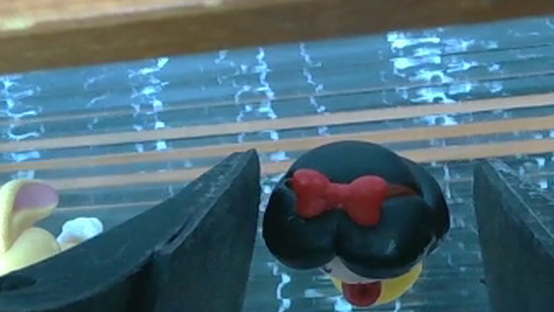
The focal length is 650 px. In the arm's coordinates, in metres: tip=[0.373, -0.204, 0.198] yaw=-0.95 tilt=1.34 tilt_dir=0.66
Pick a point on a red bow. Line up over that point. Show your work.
Red bow: pixel (356, 210)
Spot straight below the gripper: (365, 175)
Gap right in the image ≈ 0.003 m
Gap up in the image ≈ -0.015 m
Image right, in the arm's axes = (cos(yaw), sin(yaw)) = (cos(-0.95), sin(-0.95)) = (0.582, -0.813)
Image up, in the arm's axes = (-sin(yaw), cos(yaw)) = (0.813, 0.582)
Move = gap right · image right + gap up · image up = 0.003 · (0.582, -0.813) + (-0.015) · (0.813, 0.582) = (-0.010, -0.011) m
Target = tip + move = (0.373, -0.204) + (-0.010, -0.011) = (0.363, -0.215) m
Length of the move = √((-0.010)² + (-0.011)²) = 0.015 m
Lined up already (within 0.02 m)? 0.015 < 0.02, so yes
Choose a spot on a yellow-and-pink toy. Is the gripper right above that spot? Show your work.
Yellow-and-pink toy: pixel (0, 225)
Spot straight below the gripper: (365, 175)
Gap right in the image ≈ -0.080 m
Gap up in the image ≈ -0.014 m
Image right, in the arm's axes = (cos(yaw), sin(yaw)) = (cos(-0.95), sin(-0.95)) = (0.582, -0.813)
Image up, in the arm's axes = (-sin(yaw), cos(yaw)) = (0.813, 0.582)
Move = gap right · image right + gap up · image up = -0.080 · (0.582, -0.813) + (-0.014) · (0.813, 0.582) = (-0.058, 0.057) m
Target = tip + move = (0.373, -0.204) + (-0.058, 0.057) = (0.315, -0.147) m
Length of the move = √((-0.058)² + 0.057²) = 0.081 m
Lined up (within 0.02 m)? 0.081 ≥ 0.02, so no
